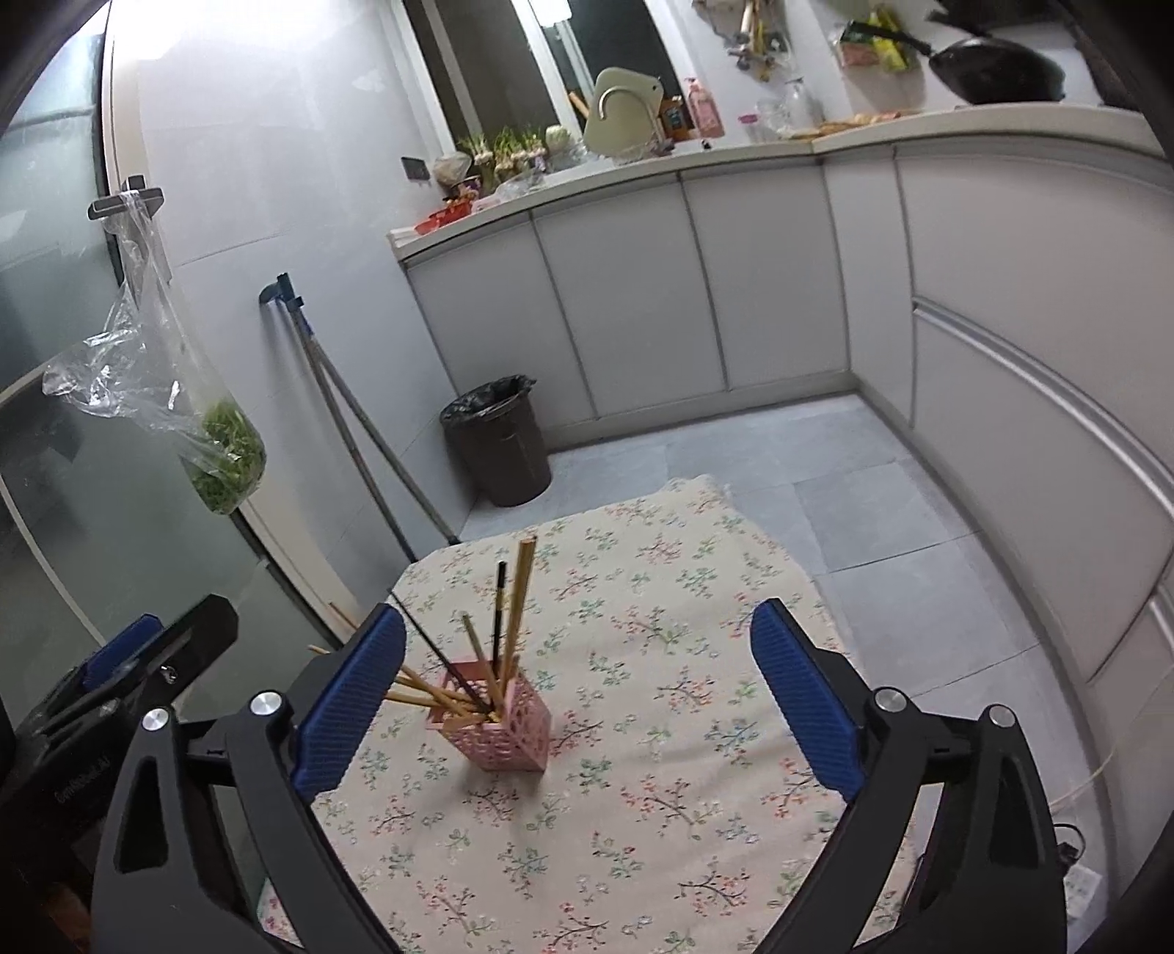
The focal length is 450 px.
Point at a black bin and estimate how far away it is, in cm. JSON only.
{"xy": [491, 425], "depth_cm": 114.7}
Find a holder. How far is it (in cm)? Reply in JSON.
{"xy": [515, 743], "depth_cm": 33.9}
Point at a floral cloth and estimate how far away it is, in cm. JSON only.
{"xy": [674, 823], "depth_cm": 29.3}
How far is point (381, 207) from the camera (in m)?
1.060
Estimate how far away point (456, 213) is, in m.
1.229
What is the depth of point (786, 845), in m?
0.241
